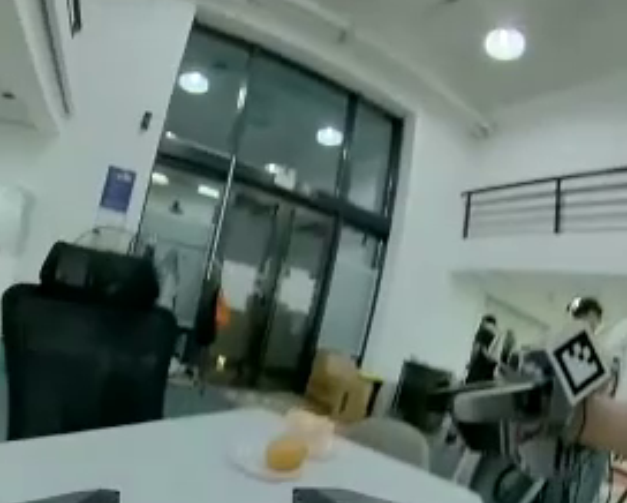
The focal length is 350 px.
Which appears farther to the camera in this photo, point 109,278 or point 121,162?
point 121,162

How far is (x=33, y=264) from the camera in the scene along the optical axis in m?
2.735

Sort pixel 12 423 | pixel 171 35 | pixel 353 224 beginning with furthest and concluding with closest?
pixel 353 224, pixel 171 35, pixel 12 423

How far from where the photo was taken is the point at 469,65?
16.688 ft

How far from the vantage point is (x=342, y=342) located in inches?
201.06

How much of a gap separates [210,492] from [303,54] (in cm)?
544.5

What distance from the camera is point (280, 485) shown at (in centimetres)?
52.0

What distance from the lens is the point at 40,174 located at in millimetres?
2862

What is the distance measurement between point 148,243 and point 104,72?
2040mm

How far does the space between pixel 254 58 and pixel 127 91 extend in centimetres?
196.2

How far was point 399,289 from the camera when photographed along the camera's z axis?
5.106 metres

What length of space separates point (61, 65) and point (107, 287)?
2.631 meters

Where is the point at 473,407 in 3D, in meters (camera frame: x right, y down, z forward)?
(0.171, 0.151, 0.338)

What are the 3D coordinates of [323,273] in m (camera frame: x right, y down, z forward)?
(0.152, 0.306, 5.048)

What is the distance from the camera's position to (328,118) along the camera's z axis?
210.79 inches

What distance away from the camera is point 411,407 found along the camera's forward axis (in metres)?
4.215

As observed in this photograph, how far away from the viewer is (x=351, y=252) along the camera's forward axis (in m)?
5.314

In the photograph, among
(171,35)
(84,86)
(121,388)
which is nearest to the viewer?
(121,388)

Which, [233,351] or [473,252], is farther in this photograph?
[473,252]

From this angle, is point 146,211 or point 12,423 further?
point 146,211

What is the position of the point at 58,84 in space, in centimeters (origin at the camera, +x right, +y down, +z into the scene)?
(-218.2, -166.5, 255.1)

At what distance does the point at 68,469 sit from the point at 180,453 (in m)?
0.217

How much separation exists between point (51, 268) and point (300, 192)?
13.870ft
